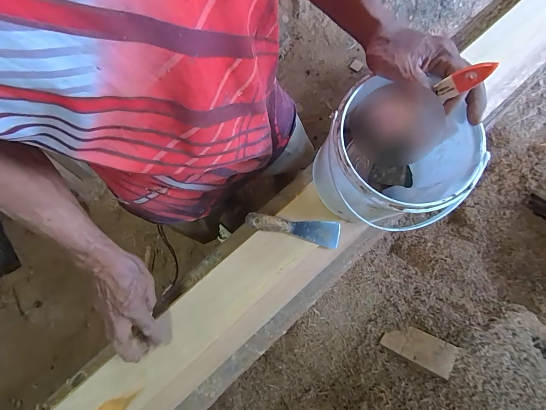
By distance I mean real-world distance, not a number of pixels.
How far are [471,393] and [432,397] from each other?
85 mm

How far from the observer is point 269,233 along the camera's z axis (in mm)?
530

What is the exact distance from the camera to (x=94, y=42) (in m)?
0.171

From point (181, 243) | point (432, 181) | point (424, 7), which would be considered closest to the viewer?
point (432, 181)

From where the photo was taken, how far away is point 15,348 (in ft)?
4.015

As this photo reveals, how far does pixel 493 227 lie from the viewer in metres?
1.129

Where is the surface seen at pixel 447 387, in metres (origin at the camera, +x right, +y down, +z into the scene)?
(0.420, 0.438, 0.716)

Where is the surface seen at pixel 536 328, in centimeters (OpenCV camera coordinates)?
(73.9, 34.5, 83.4)

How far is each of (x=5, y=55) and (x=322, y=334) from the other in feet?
2.858

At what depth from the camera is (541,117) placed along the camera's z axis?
4.433ft

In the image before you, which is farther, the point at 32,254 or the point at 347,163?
the point at 32,254

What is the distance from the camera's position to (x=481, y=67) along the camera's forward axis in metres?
0.312

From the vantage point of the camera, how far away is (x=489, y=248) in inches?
44.33

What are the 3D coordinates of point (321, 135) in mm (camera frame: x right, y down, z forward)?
(233, -341, 1420)

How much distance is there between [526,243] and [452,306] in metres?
0.461

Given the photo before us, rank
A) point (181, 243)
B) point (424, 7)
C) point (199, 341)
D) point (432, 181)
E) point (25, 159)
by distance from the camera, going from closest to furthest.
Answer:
1. point (25, 159)
2. point (432, 181)
3. point (199, 341)
4. point (181, 243)
5. point (424, 7)

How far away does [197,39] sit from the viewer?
0.201m

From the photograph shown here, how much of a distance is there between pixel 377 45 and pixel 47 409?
0.763 metres

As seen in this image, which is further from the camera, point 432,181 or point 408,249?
point 408,249

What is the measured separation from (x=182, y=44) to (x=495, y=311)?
3.452ft

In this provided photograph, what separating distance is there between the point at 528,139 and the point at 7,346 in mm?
2406

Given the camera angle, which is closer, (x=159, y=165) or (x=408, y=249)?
(x=159, y=165)

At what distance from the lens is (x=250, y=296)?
1.664 ft
